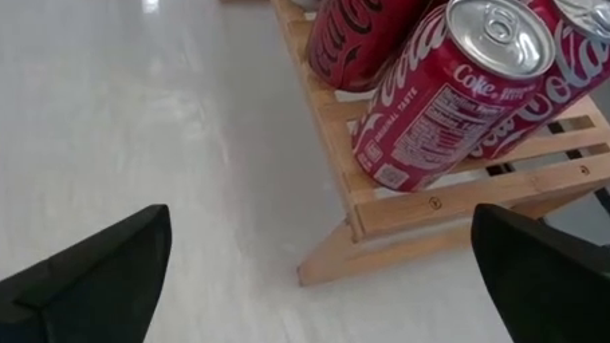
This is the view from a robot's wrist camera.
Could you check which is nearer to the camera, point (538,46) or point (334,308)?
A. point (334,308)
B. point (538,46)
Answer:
B.
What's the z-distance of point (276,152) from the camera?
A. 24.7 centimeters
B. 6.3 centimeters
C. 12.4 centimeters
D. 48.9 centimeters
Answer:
D.
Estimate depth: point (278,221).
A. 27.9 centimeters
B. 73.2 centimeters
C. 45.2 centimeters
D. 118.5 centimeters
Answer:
C.
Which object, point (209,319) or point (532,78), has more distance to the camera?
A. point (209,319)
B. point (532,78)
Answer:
A.
